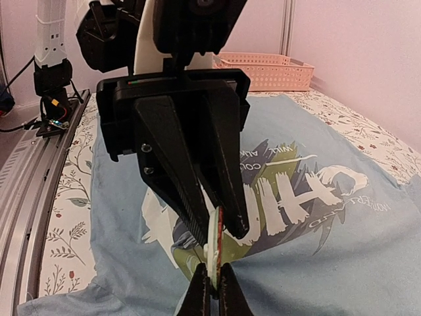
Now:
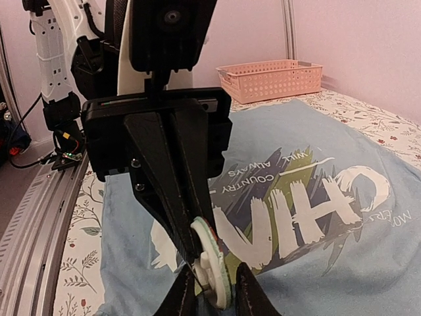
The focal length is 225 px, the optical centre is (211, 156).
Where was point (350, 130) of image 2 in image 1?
[334, 132]
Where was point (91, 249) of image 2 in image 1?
[78, 220]
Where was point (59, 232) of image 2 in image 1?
[44, 201]
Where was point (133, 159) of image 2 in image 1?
moved
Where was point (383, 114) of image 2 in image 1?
[365, 123]
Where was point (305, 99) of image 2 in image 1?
[293, 96]
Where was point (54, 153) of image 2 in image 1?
[39, 119]
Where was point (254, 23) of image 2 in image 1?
[254, 15]
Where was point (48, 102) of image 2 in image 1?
[40, 67]
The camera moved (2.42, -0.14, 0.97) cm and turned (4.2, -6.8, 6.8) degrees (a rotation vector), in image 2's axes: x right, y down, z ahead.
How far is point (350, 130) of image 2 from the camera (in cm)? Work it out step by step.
Same point in image 1: (334, 132)
Lens distortion: too large to triangulate
Estimated depth ≈ 36.4 cm
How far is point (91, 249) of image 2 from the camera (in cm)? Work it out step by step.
Same point in image 1: (78, 220)
Lens distortion: too large to triangulate
Estimated depth ≈ 21.8 cm
